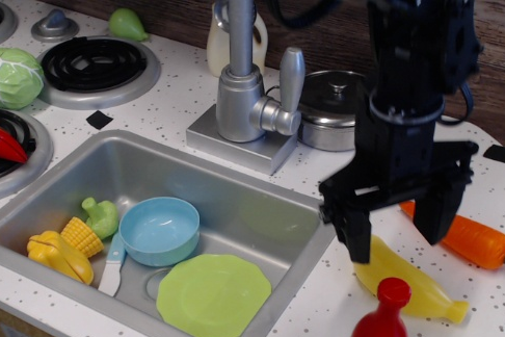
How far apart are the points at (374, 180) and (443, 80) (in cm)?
7.2
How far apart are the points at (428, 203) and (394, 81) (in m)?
0.11
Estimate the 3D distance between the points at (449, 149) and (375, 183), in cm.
5.6
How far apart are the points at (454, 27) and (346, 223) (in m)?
0.13
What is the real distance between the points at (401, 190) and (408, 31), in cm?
9.8
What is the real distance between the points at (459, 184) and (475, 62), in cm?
7.8
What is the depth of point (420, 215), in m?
0.43
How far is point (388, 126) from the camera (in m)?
0.34
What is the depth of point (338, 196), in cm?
38.0
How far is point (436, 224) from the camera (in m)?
0.41
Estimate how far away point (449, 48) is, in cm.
30.2
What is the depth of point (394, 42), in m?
0.32
